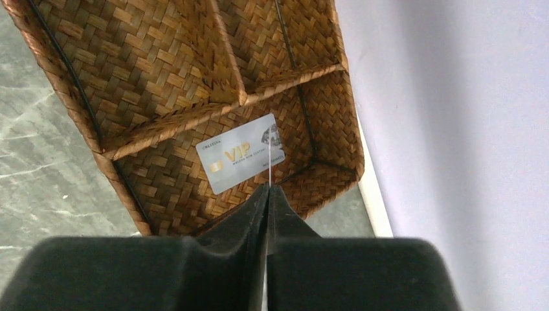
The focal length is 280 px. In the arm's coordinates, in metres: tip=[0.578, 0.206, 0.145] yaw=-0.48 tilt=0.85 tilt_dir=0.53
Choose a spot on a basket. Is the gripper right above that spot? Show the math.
Basket: at (168, 70)
Where the gripper would land: (202, 152)
Offset right in the image ≈ -0.024 m
Offset up in the image ≈ 0.071 m
Image right, in the arm's axes = (cos(yaw), sin(yaw)) = (cos(-0.48), sin(-0.48)) = (0.887, -0.462)
Image up, in the arm's axes = (-sin(yaw), cos(yaw)) = (0.462, 0.887)
Move = offset right * image right + offset up * image up = -0.024 * (0.887, -0.462) + 0.071 * (0.462, 0.887) = (0.012, 0.074) m
Target = tip + move = (0.578, 0.206) + (0.012, 0.074) = (0.590, 0.280) m
Length of the move = sqrt(0.012^2 + 0.074^2) = 0.075 m
Lined up (within 0.02 m)? 0.075 >= 0.02, so no
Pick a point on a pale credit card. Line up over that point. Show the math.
Pale credit card: at (233, 153)
Where the gripper would land: (202, 152)
Offset right in the image ≈ 0.030 m
Offset up in the image ≈ -0.004 m
Image right, in the arm's axes = (cos(yaw), sin(yaw)) = (cos(-0.48), sin(-0.48)) = (0.887, -0.462)
Image up, in the arm's axes = (-sin(yaw), cos(yaw)) = (0.462, 0.887)
Move = offset right * image right + offset up * image up = 0.030 * (0.887, -0.462) + (-0.004) * (0.462, 0.887) = (0.025, -0.017) m
Target = tip + move = (0.578, 0.206) + (0.025, -0.017) = (0.603, 0.189) m
Length of the move = sqrt(0.025^2 + (-0.017)^2) = 0.030 m
Lined up before the move (within 0.02 m)? 0.030 >= 0.02, so no
